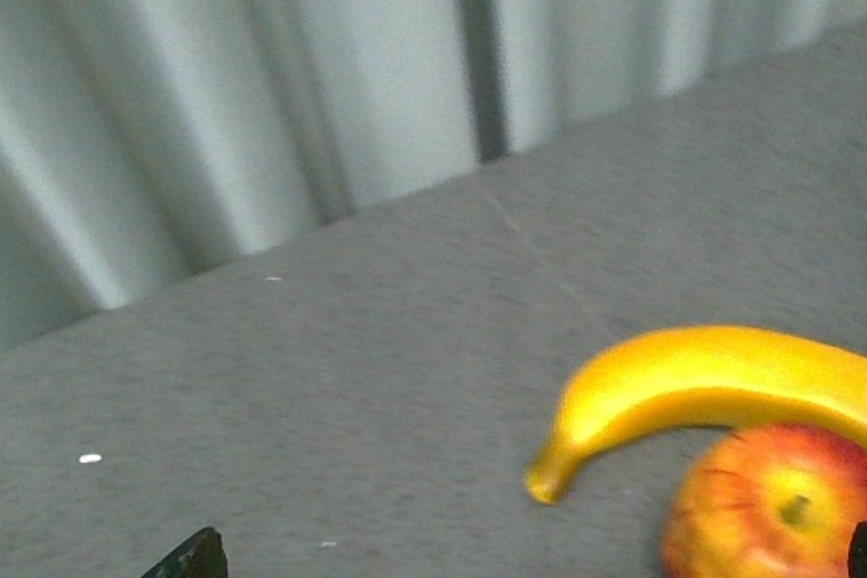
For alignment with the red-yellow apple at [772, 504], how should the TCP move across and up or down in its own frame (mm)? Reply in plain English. It's 86 mm right and 72 mm down.
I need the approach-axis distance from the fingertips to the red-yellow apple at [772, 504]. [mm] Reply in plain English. Roughly 94 mm ahead of the tips.
